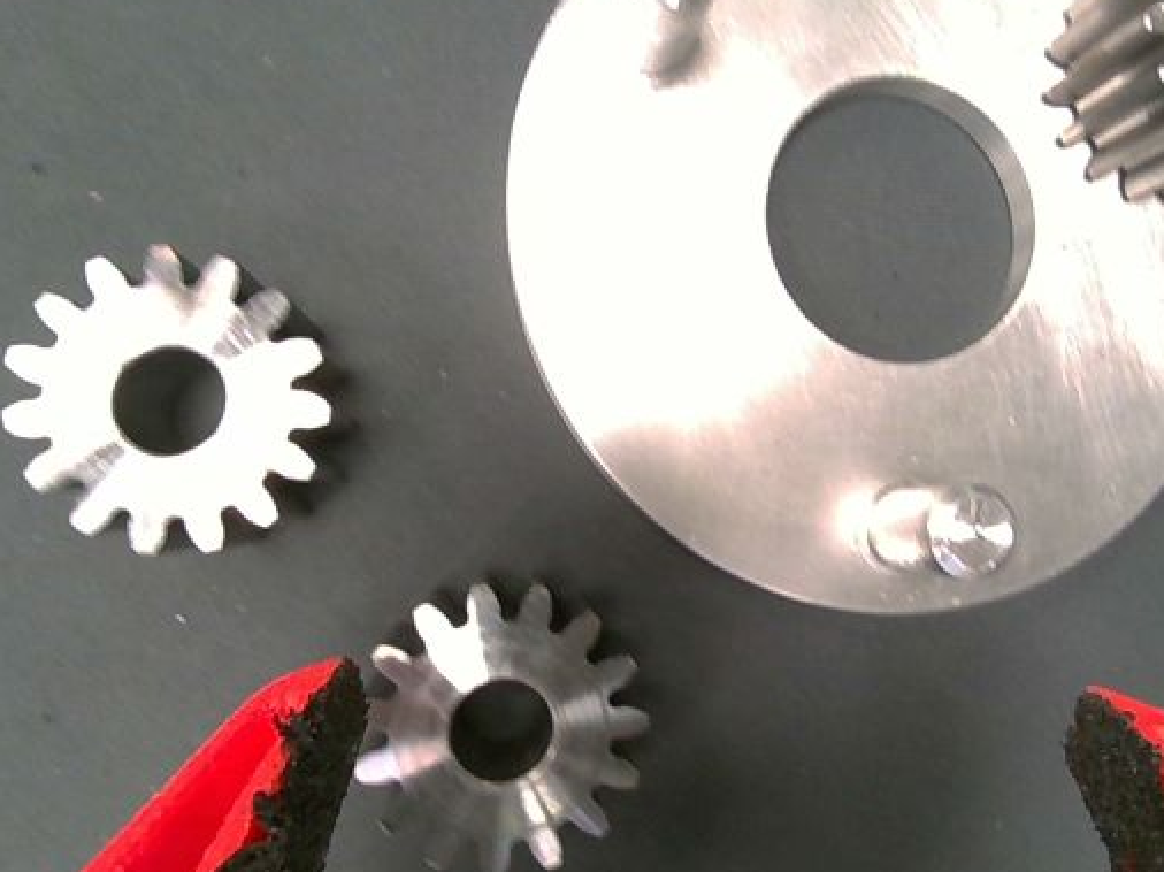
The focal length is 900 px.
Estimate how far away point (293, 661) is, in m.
0.144
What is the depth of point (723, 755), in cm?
15.6
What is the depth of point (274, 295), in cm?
12.2
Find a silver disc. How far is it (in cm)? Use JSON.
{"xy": [755, 436], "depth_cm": 15.1}
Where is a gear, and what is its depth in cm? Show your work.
Pixel: (164, 316)
Opposite edges: (56, 295), (275, 503)
Apparent size = √((275 − 56)² + (503 − 295)²) = 302 px
True size ≈ 3.9 cm
Depth = focal length × true size ÷ apparent size = 900 × 3.9 ÷ 302 = 11.6 cm
